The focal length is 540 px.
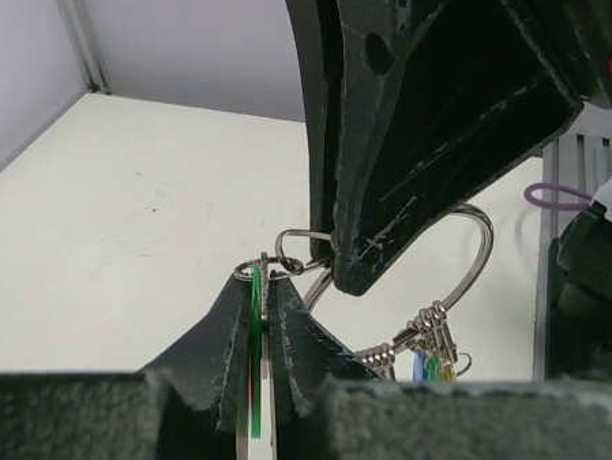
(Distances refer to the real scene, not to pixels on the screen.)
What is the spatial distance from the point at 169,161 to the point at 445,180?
616 millimetres

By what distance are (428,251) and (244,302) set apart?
497 millimetres

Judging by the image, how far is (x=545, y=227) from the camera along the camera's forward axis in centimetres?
61.0

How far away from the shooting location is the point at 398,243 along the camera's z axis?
0.158 meters

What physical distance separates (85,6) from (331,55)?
84.0cm

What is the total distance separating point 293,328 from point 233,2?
726mm

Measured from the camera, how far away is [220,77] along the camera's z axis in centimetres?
83.2

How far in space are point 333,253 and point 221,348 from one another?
0.234ft

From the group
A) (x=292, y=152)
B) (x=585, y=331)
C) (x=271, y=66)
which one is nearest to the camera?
(x=585, y=331)

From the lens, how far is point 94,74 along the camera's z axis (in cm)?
89.2

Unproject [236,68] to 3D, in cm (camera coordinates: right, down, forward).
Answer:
(-10.8, -24.8, 81.3)

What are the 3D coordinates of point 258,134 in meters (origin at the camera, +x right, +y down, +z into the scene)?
(-0.069, -0.136, 0.756)

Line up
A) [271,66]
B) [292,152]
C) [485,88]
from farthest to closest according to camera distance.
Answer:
1. [271,66]
2. [292,152]
3. [485,88]

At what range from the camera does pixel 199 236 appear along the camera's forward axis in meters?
0.620

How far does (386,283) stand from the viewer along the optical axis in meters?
0.562

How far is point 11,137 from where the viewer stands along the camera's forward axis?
76.2cm

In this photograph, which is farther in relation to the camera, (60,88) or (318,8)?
(60,88)

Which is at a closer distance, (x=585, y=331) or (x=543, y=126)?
(x=543, y=126)

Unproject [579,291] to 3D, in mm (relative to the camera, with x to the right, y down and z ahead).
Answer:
(231, 52, 469)

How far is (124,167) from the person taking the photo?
71.8cm

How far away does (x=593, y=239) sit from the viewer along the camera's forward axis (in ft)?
1.394

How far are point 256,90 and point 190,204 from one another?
260mm

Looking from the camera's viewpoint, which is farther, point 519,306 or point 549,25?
point 519,306
